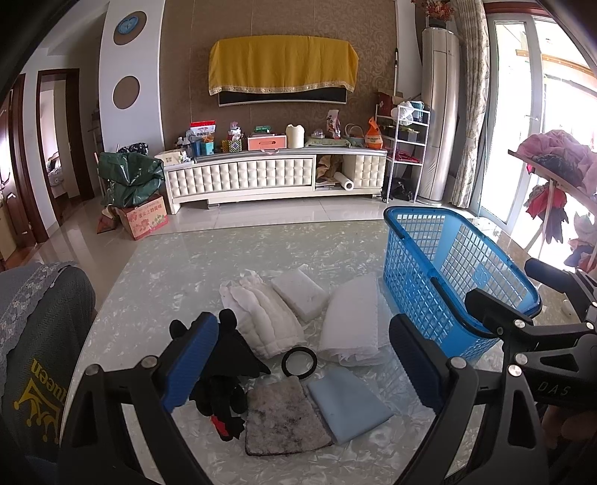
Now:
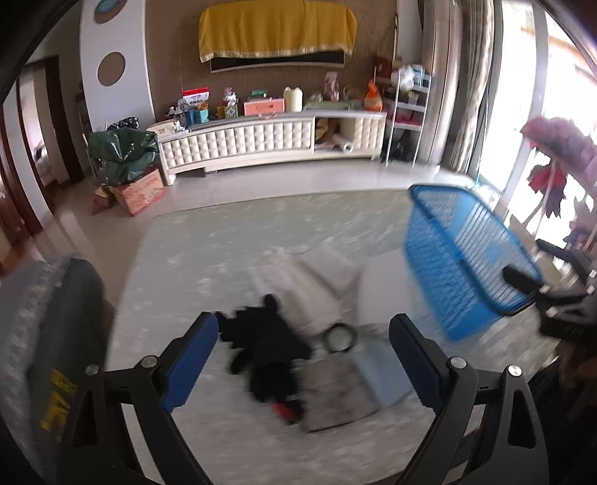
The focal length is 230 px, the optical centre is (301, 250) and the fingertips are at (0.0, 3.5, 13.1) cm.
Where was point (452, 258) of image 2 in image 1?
[426, 277]
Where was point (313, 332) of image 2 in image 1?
[271, 353]
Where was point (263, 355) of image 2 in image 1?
[211, 367]
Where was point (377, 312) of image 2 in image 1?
[341, 337]
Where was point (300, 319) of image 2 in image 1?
[259, 339]
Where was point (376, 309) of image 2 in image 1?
[340, 334]
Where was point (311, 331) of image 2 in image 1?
[269, 351]
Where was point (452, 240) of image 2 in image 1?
[428, 260]
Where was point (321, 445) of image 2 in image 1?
[264, 471]
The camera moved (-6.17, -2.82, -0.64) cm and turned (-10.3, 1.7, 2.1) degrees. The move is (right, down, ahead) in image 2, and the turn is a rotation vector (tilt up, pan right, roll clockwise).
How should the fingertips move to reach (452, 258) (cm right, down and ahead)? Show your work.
Match in image 1: (426, 277)
Lens distortion: too large to triangulate
Estimated depth ≈ 25.6 cm
Right of the camera ≈ 20.0 cm
Down from the camera ≈ 1.1 cm
Offset = (right, down, depth) - fingertips = (20.0, 1.1, 25.6) - (0.0, 3.5, 13.1) = (20.0, -2.4, 12.5) cm
Would closing now pinch that exact spot? no
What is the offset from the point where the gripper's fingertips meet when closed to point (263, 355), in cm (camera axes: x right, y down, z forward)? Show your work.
Match in image 1: (211, 367)
Lens distortion: too large to triangulate
Estimated depth ≈ 25.1 cm
Right of the camera ≈ -4.5 cm
Down from the camera ≈ 12.5 cm
Offset = (right, down, depth) - fingertips = (-4.5, 12.5, 25.1) - (0.0, 3.5, 13.1) = (-4.5, 9.0, 12.0) cm
Would closing now pinch that exact spot? no
